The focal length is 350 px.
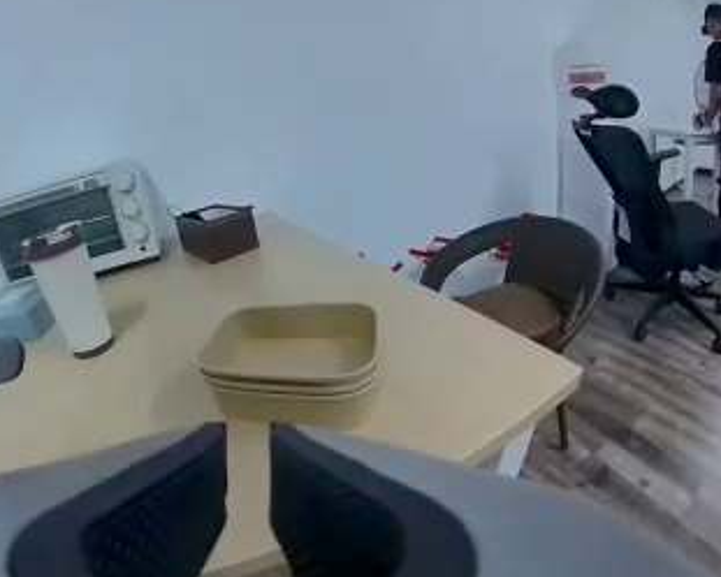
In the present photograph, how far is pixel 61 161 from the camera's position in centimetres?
71.2

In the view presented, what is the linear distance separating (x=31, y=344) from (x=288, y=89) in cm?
104.7

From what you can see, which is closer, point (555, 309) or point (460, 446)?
point (460, 446)

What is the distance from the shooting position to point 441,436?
29.1cm

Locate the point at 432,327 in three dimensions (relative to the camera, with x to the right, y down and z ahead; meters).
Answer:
(0.086, 0.047, 0.433)

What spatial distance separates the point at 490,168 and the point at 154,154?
4.789 feet

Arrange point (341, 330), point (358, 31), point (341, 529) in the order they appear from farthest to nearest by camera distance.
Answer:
point (358, 31)
point (341, 330)
point (341, 529)

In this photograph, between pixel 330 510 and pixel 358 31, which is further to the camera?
pixel 358 31

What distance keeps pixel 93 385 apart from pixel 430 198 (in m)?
1.399

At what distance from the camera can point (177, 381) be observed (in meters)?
0.360

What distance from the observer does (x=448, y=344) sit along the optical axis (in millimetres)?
403

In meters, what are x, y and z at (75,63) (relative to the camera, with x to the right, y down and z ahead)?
(-0.769, -0.652, 0.646)

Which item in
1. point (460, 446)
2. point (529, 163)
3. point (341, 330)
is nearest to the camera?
point (460, 446)

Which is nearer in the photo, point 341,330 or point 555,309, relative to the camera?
point 341,330

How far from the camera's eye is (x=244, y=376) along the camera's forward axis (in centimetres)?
28.4

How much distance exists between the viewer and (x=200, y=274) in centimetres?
65.9

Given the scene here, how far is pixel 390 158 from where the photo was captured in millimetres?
1334

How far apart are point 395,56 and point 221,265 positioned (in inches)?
42.74

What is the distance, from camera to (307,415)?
0.967 ft

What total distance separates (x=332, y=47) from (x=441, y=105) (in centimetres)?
53.8

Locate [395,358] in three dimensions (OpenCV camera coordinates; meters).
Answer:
(0.038, 0.074, 0.388)

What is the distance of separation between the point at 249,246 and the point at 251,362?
1.441 ft

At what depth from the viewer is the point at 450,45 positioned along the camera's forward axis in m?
1.344
